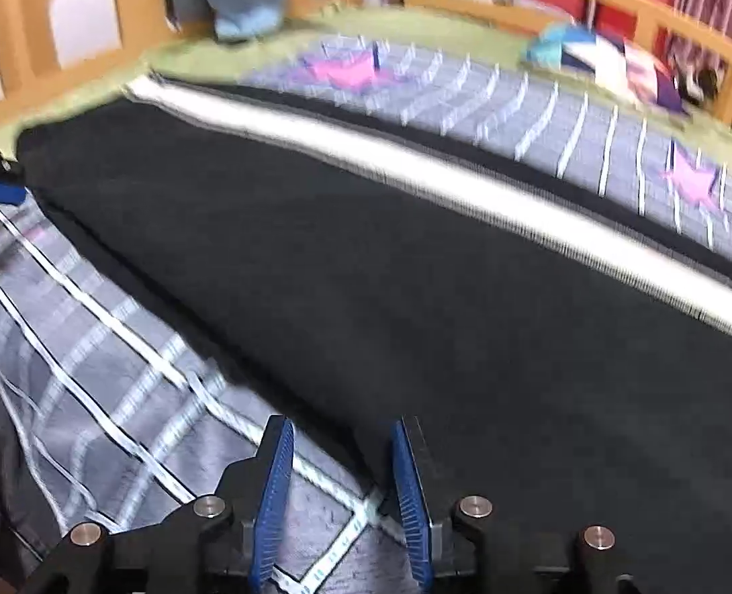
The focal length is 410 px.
Let me know how far beyond the spot at (426, 74) the spot at (183, 52) sits along the viewing direction.
[1] 0.523 m [2] 0.321 m [3] 0.122 m [4] 0.198 m

3

The spot at (160, 533) and the spot at (395, 329): which one is nearer to the camera?
[1] the spot at (395, 329) [2] the spot at (160, 533)

2

I'd like the distance from the camera to the spot at (685, 425).
[1] 0.153 m [2] 0.087 m [3] 0.474 m [4] 0.269 m

1

How far away from the viewer does the spot at (337, 441) sit?
[1] 0.070 m [2] 0.151 m [3] 0.032 m

2

How far is the spot at (158, 80) from me, looking through this camera?
[1] 0.676 m [2] 1.176 m [3] 0.389 m

3

In three-dimensional space, how far apart are the spot at (158, 80) and the spot at (426, 74)?
[1] 0.351 m [2] 0.542 m

1

How far is the spot at (160, 533) away from the spot at (183, 52)?
[1] 1.550 m [2] 0.838 m [3] 0.453 m

2

